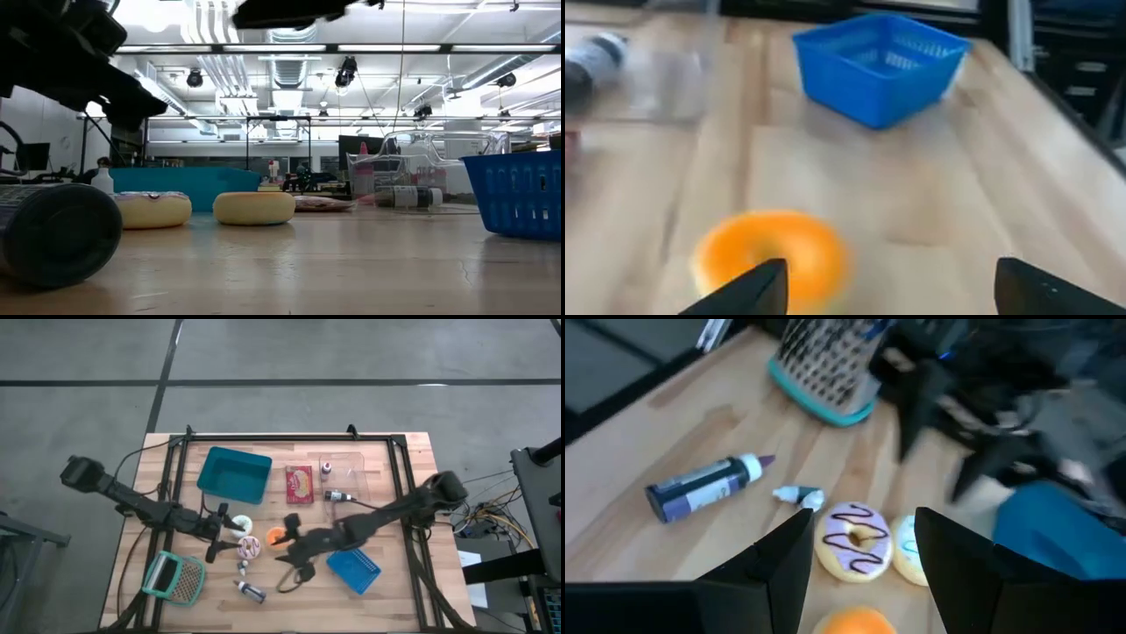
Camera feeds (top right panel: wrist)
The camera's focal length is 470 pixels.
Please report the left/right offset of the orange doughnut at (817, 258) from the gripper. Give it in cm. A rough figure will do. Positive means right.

-3

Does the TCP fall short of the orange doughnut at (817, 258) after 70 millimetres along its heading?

yes

